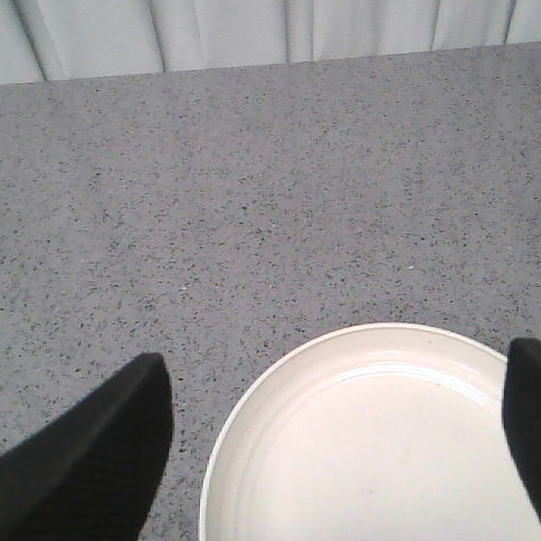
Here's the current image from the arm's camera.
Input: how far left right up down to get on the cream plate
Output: Move the gripper 0.020 metres to the right and 0.147 metres down.
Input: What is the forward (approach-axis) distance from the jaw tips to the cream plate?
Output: It's 0.154 metres.
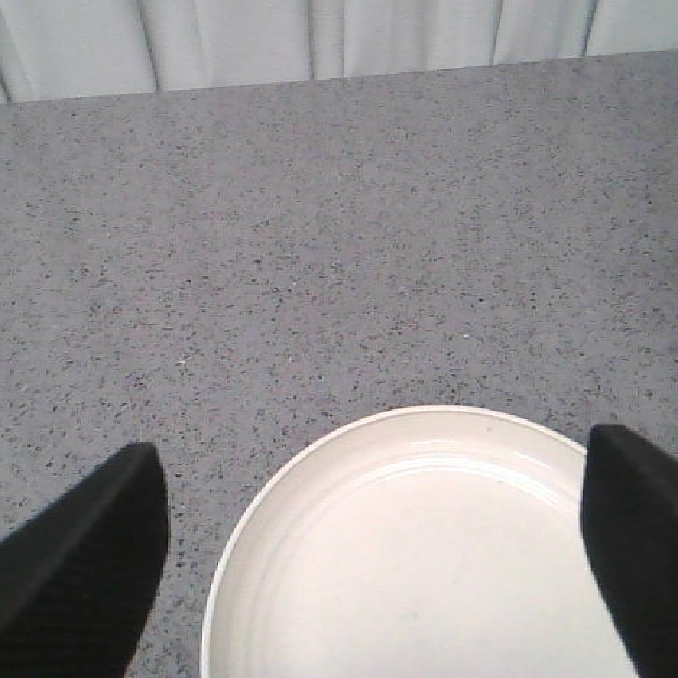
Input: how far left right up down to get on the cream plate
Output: Move the gripper 0.020 metres to the right and 0.147 metres down.
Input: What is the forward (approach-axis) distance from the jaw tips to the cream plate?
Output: It's 0.154 metres.
